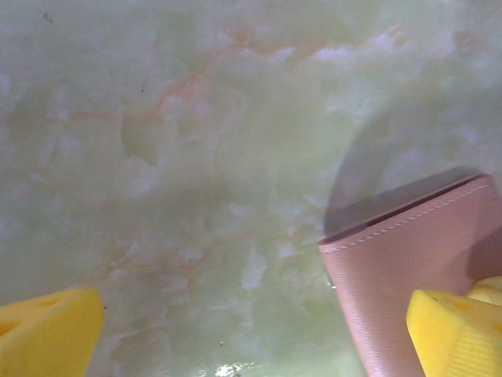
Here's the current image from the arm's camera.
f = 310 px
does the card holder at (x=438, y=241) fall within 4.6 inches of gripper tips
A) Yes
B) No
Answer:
A
